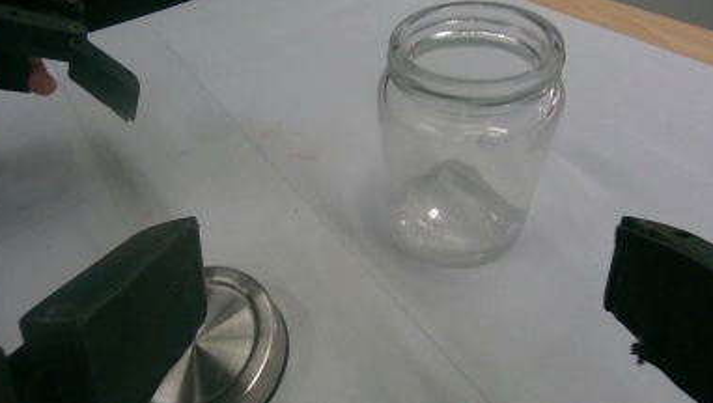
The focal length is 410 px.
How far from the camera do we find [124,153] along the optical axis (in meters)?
0.284

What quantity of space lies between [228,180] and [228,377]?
0.132 m

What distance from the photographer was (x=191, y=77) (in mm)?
343

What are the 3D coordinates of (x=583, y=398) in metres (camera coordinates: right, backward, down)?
(0.089, -0.154, 0.077)

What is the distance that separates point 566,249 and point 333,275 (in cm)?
11.8

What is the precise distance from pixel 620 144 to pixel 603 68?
0.094 meters

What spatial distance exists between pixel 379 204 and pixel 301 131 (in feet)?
0.289

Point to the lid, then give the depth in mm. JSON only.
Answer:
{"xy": [213, 366], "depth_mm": 161}

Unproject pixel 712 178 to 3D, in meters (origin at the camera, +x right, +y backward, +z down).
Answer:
(0.203, -0.224, -0.013)

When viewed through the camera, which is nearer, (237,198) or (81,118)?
(237,198)

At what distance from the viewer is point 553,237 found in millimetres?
205

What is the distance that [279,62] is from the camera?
0.347 metres

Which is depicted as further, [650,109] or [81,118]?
[81,118]

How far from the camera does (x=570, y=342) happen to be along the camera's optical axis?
6.63 inches

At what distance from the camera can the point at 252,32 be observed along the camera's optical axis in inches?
15.17

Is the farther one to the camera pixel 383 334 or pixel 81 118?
pixel 81 118

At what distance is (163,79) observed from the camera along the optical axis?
34.5cm

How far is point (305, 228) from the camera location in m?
0.224

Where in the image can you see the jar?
(471,131)
